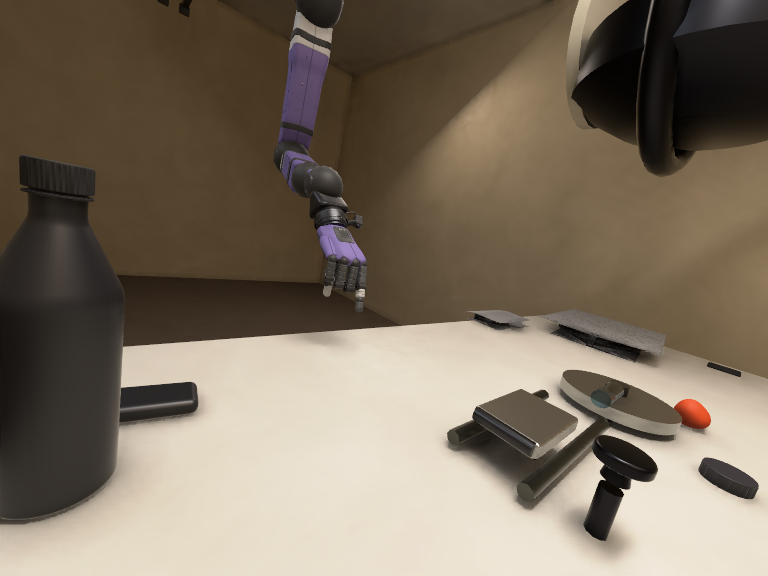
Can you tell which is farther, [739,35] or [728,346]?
[728,346]

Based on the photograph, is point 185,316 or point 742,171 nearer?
point 742,171

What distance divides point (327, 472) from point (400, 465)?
0.078 m

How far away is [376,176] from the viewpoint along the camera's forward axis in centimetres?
404.6

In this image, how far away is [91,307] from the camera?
0.210 m

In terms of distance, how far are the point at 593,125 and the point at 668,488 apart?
1.119 m

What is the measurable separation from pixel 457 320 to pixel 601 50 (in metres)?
2.445

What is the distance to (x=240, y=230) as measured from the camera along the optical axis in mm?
4094

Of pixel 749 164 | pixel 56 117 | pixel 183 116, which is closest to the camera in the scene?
pixel 749 164

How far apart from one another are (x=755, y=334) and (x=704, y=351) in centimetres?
22.3

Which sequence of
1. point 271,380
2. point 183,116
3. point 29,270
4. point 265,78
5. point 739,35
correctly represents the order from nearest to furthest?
point 29,270 < point 271,380 < point 739,35 < point 183,116 < point 265,78

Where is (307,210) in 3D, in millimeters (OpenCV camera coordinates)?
(-1101, -1115, 4601)

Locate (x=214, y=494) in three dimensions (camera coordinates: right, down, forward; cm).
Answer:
(-14.0, 17.1, 26.4)

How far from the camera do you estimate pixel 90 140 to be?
3.028 m

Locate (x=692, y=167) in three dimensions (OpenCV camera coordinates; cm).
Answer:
(180.9, -70.7, 187.5)

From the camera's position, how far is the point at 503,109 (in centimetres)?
277.6

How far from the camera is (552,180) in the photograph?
2458 millimetres

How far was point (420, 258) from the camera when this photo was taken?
3453 mm

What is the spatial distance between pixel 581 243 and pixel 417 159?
6.400 feet

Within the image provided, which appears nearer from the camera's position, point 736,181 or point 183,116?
point 736,181

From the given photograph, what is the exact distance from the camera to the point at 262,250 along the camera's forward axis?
4.341 meters

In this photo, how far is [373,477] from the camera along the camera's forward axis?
31.6cm

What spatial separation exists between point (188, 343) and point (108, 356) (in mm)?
309
